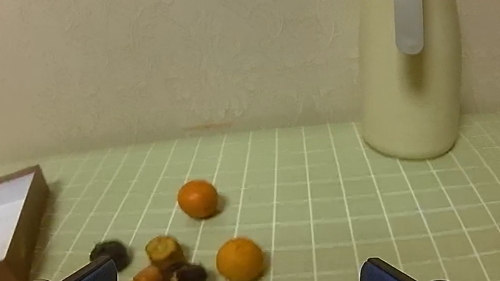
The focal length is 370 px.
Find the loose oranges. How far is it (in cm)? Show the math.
Pixel: (238, 259)
Edge pixels: (223, 244), (258, 279)
Span in pixels = sqrt((258 - 223)^2 + (279 - 244)^2) = 49 px
Actual span: about 4.2 cm
Depth = focal length * actual span / span in pixels = 370 * 4.2 / 49 = 31.7 cm
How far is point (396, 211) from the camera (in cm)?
35.2
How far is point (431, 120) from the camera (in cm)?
38.5
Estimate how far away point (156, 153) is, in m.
0.54
